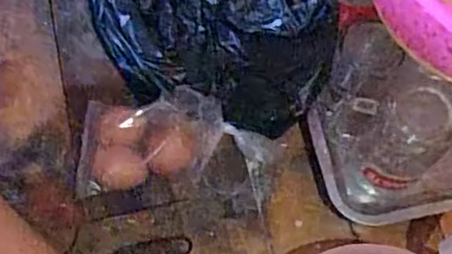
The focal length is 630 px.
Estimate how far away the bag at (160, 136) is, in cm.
63.1
